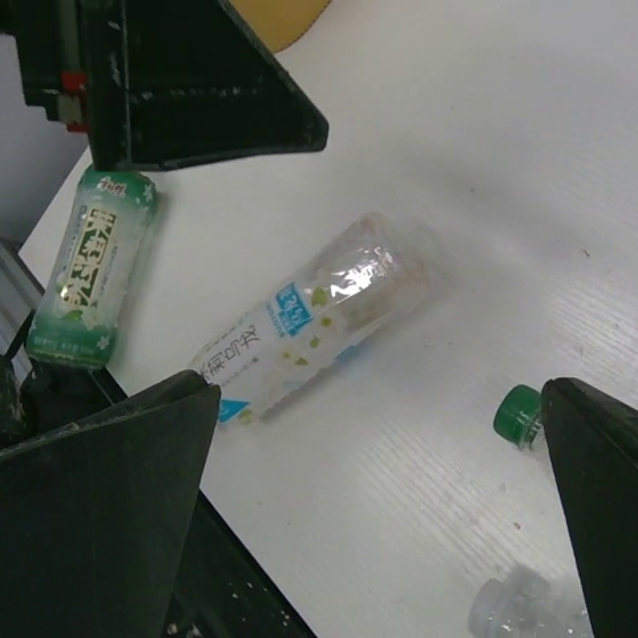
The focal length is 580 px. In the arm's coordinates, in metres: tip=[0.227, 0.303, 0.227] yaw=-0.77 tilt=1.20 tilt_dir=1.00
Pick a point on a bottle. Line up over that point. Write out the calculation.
Bottle: pixel (364, 282)
Spot straight below the gripper: (530, 434)
Offset right in the image ≈ -0.093 m
Offset up in the image ≈ 0.094 m
Image right, in the arm's axes = (cos(yaw), sin(yaw)) = (cos(-0.77), sin(-0.77)) = (0.718, -0.696)
Image up, in the arm's axes = (-sin(yaw), cos(yaw)) = (0.696, 0.718)
Move = offset right × image right + offset up × image up = -0.093 × (0.718, -0.696) + 0.094 × (0.696, 0.718) = (-0.001, 0.132) m
Target = tip + move = (0.227, 0.303) + (-0.001, 0.132) = (0.226, 0.435) m
Length of the move = √((-0.001)² + 0.132²) = 0.132 m
Lined up before moving (within 0.02 m)? 0.132 ≥ 0.02, so no
